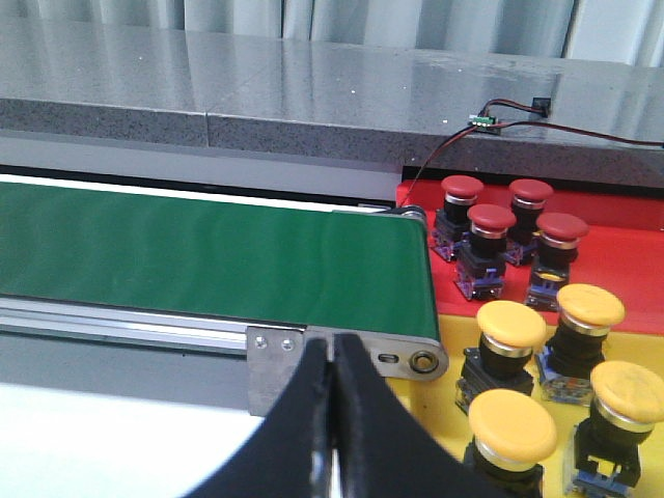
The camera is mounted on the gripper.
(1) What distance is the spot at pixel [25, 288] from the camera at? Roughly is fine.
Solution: 30 cm
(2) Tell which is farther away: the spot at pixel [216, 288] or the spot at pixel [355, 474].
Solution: The spot at pixel [216, 288]
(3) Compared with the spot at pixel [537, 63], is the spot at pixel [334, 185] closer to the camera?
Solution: Yes
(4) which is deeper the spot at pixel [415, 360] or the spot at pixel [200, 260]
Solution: The spot at pixel [200, 260]
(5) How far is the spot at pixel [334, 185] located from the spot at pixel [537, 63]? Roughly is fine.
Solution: 61 cm
